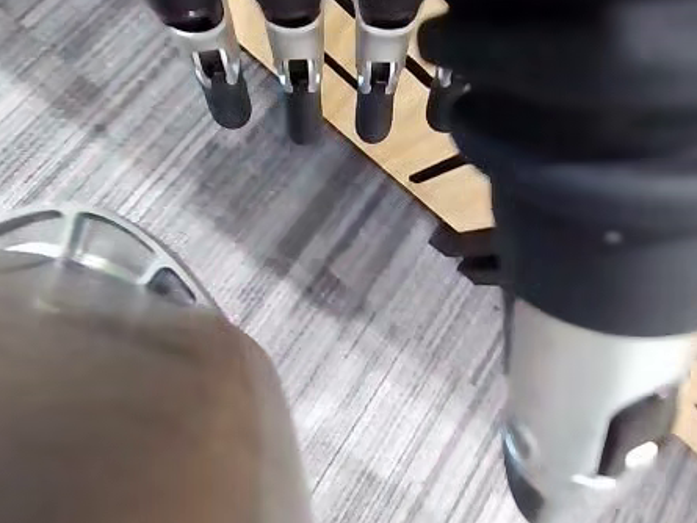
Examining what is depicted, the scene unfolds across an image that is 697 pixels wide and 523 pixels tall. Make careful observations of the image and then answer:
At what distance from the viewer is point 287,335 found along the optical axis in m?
0.687

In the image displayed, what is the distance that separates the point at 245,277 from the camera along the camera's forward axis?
673mm

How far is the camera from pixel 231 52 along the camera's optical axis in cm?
14.8

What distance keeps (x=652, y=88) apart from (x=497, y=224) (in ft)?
0.112

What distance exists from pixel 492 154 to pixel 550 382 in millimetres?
41

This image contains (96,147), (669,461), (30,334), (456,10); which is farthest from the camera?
(669,461)

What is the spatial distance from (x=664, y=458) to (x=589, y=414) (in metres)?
0.981

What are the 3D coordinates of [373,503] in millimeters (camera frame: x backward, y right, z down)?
(-717, 38, 358)

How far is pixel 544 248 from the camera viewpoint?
0.067 metres

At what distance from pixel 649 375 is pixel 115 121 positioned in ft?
2.324

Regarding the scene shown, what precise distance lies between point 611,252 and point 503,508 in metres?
0.841

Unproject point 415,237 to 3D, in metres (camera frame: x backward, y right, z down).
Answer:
(-0.744, 0.106, -0.039)

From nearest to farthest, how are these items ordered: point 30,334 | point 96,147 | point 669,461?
point 30,334
point 96,147
point 669,461

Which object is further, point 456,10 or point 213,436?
point 213,436

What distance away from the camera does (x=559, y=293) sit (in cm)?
6.9

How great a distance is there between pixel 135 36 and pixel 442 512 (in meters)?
0.834

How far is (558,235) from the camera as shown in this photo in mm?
63

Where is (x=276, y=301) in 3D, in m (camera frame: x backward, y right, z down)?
(-0.684, -0.103, 0.057)

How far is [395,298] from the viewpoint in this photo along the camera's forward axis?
28.83 inches

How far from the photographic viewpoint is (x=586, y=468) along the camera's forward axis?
0.284 ft

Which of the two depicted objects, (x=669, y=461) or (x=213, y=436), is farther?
(x=669, y=461)

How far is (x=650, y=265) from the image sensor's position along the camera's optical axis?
0.061m

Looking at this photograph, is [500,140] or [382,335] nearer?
[500,140]
